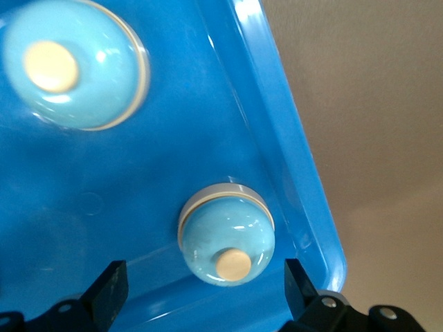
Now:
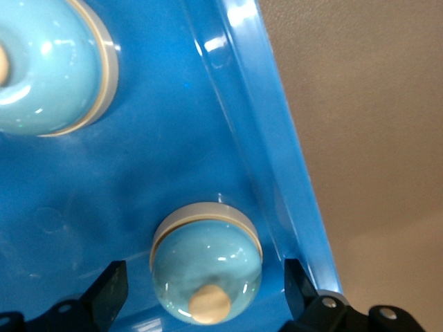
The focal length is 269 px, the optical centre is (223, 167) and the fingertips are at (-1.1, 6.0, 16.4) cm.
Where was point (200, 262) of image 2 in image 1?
[223, 231]
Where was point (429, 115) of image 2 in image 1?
[411, 101]
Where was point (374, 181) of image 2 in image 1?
[368, 160]
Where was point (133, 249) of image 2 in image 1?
[162, 227]
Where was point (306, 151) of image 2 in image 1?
[308, 136]
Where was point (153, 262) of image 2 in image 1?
[182, 235]
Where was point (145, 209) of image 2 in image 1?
[172, 191]
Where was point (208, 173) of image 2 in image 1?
[225, 158]
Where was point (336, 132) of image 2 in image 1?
[333, 118]
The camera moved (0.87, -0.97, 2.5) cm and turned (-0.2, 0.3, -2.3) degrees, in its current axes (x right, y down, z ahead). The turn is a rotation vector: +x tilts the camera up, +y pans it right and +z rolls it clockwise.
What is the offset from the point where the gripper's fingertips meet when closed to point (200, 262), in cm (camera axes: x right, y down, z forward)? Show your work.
In image 1: (223, 231)
Lens distortion: small
Corrected for the turn = (223, 231) rotated by (0.2, -0.3, 2.3) degrees = (219, 230)
Shift in y = 230 - 262 = -32 px
Pixels from centre = 230 - 167 = 63 px
Depth = (focal length · move down - pixels from centre · move ahead) / shift = (269 · (-0.97) - 63 · 2.5) / (-32) = (-260.93 - 157.5) / (-32) = -418.43 / (-32) = 13.1 cm
Right of the camera = (x - centre x) · depth / focal length = (200 - 223) · 13.1 / 269 = -1.1 cm
Down from the camera = (y - centre y) · depth / focal length = (262 - 167) · 13.1 / 269 = 4.6 cm
Offset = (right, down, depth) - fingertips = (-1.1, 4.6, 13.1) - (-1.1, 6.0, 16.4) = (0.0, -1.4, -3.3) cm
Is that point where the fingertips would close? maybe
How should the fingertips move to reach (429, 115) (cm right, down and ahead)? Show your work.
In image 1: (411, 101)
Lens distortion: small
Corrected for the turn = (411, 101) rotated by (0.2, -0.3, 2.3) degrees = (412, 108)
Shift in x = 412 - 429 = -17 px
Pixels from centre = 412 - 223 = 189 px
Depth = (focal length · move right - pixels from centre · move ahead) / shift = (269 · 0.87 - 189 · 2.5) / (-17) = (234.03 - 472.5) / (-17) = -238.47 / (-17) = 14.0 cm
Right of the camera ≈ 10.9 cm
Down from the camera ≈ -2.7 cm
Offset = (right, down, depth) - fingertips = (10.9, -2.7, 14.0) - (-1.1, 6.0, 16.4) = (12.0, -8.7, -2.4) cm
Is that point where the fingertips would close? no
